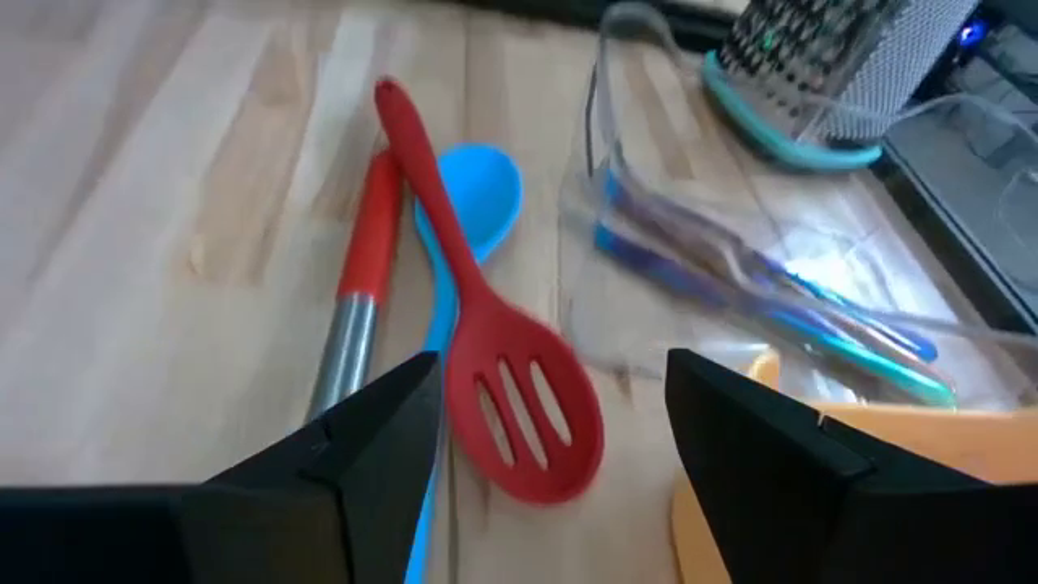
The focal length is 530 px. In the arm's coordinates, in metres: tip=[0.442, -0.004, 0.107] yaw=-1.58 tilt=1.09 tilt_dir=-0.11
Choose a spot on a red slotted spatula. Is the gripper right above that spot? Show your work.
Red slotted spatula: at (519, 407)
Where the gripper would land: (488, 548)
Offset right in the image ≈ 0.010 m
Offset up in the image ≈ 0.052 m
Image right, in the arm's axes = (cos(yaw), sin(yaw)) = (cos(-1.58), sin(-1.58)) = (-0.009, -1.000)
Image up, in the arm's axes = (-sin(yaw), cos(yaw)) = (1.000, -0.009)
Move = offset right × image right + offset up × image up = 0.010 × (-0.009, -1.000) + 0.052 × (1.000, -0.009) = (0.052, -0.010) m
Target = tip + move = (0.442, -0.004) + (0.052, -0.010) = (0.494, -0.014) m
Length of the move = √(0.052² + (-0.010)²) = 0.053 m
Lined up (within 0.02 m)? 0.053 ≥ 0.02, so no
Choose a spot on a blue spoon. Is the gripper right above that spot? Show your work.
Blue spoon: at (474, 187)
Where the gripper would land: (488, 548)
Offset right in the image ≈ -0.018 m
Offset up in the image ≈ 0.178 m
Image right, in the arm's axes = (cos(yaw), sin(yaw)) = (cos(-1.58), sin(-1.58)) = (-0.009, -1.000)
Image up, in the arm's axes = (-sin(yaw), cos(yaw)) = (1.000, -0.009)
Move = offset right × image right + offset up × image up = -0.018 × (-0.009, -1.000) + 0.178 × (1.000, -0.009) = (0.178, 0.016) m
Target = tip + move = (0.442, -0.004) + (0.178, 0.016) = (0.620, 0.012) m
Length of the move = √(0.178² + 0.016²) = 0.179 m
Lined up (within 0.02 m)? 0.179 ≥ 0.02, so no
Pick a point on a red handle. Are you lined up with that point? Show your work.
Red handle: at (368, 229)
Where the gripper would land: (488, 548)
Offset right in the image ≈ -0.067 m
Offset up in the image ≈ 0.135 m
Image right, in the arm's axes = (cos(yaw), sin(yaw)) = (cos(-1.58), sin(-1.58)) = (-0.009, -1.000)
Image up, in the arm's axes = (-sin(yaw), cos(yaw)) = (1.000, -0.009)
Move = offset right × image right + offset up × image up = -0.067 × (-0.009, -1.000) + 0.135 × (1.000, -0.009) = (0.136, 0.066) m
Target = tip + move = (0.442, -0.004) + (0.136, 0.066) = (0.578, 0.062) m
Length of the move = √(0.136² + 0.066²) = 0.151 m
Lined up (within 0.02 m)? 0.151 ≥ 0.02, so no
